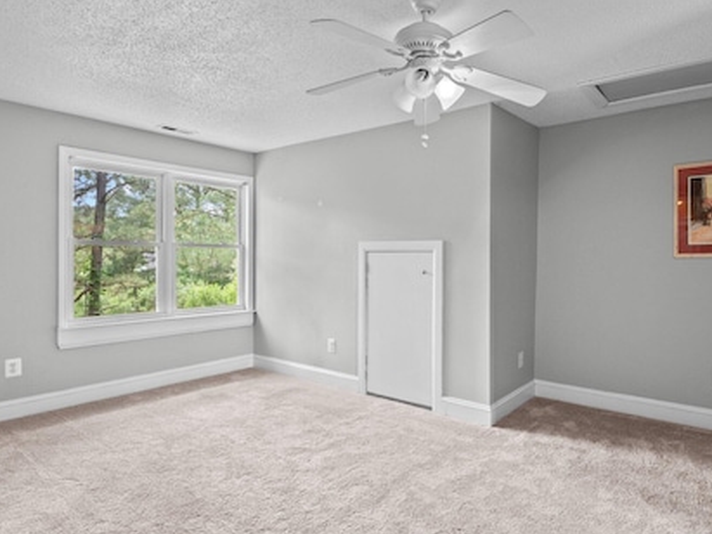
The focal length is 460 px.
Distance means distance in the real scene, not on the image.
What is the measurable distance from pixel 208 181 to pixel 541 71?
3.63 metres

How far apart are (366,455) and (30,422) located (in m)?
2.64

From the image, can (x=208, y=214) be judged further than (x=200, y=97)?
Yes

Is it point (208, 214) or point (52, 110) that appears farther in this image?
point (208, 214)

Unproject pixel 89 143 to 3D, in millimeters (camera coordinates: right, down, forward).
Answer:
(-2235, -1065, 4350)

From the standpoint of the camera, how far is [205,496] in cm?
256

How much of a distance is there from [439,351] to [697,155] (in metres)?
2.49

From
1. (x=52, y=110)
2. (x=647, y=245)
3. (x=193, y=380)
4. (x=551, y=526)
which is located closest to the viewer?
(x=551, y=526)

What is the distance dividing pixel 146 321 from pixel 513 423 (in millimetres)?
3454

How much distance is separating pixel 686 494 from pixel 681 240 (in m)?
1.89

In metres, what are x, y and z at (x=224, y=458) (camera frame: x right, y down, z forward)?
(-0.79, 1.20, 3.02)

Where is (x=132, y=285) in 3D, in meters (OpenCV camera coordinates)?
(-2.06, 0.17, 4.73)

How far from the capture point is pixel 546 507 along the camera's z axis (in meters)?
2.21

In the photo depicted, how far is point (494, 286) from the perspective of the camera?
11.2ft

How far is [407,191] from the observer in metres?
3.97

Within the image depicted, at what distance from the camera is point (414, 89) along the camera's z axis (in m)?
2.27

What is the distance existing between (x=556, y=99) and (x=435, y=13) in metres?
1.61

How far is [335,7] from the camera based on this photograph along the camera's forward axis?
2218mm

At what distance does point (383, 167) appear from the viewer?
13.7 feet

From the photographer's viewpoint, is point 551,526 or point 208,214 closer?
point 551,526

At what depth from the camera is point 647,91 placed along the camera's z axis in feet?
10.1

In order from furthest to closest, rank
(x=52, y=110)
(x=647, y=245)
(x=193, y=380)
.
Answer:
1. (x=193, y=380)
2. (x=52, y=110)
3. (x=647, y=245)

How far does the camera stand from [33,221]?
4110mm
